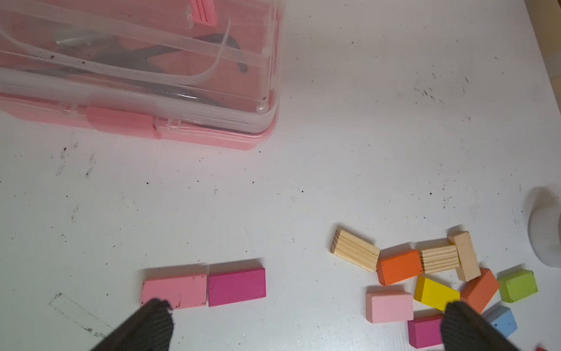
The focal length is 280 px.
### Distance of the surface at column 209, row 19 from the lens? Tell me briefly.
22.9 cm from the camera.

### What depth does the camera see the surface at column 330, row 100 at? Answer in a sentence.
It's about 38.6 cm away.

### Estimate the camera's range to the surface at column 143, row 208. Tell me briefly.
Looks like 32.0 cm.

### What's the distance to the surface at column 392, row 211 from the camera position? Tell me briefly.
Looks like 38.3 cm.

